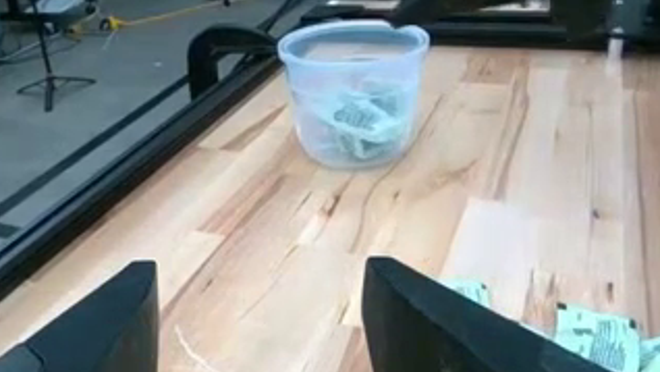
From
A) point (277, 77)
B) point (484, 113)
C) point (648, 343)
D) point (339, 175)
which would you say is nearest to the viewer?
point (648, 343)

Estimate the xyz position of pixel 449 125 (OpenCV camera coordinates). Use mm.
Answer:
(92, -48, 561)

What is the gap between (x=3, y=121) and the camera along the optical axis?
108.23 inches

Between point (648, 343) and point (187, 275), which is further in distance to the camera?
point (187, 275)

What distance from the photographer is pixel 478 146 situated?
524 millimetres

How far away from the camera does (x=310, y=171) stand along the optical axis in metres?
0.497

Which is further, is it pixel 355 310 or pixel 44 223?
pixel 44 223

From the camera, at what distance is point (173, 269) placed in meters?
0.389

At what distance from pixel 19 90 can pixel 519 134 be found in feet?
9.983

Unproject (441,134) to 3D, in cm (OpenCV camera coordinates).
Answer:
(8.3, -4.1, 54.5)

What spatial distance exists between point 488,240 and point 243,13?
3.553 m

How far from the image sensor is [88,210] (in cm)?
43.7

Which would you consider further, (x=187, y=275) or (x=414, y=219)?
(x=414, y=219)

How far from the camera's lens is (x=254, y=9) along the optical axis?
3.846 metres

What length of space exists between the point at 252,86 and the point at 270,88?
0.060 feet

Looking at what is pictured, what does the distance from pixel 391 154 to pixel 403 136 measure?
16mm

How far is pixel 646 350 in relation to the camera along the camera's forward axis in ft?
1.068

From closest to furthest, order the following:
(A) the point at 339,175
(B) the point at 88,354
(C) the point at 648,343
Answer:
(B) the point at 88,354 < (C) the point at 648,343 < (A) the point at 339,175

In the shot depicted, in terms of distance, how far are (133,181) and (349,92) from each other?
169 mm

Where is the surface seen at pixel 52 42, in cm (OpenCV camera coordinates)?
(-162.8, -84.7, 373.3)

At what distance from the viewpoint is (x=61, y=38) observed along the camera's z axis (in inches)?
150.00

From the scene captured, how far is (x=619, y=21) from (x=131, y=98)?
2505mm

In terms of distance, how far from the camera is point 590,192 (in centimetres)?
46.0
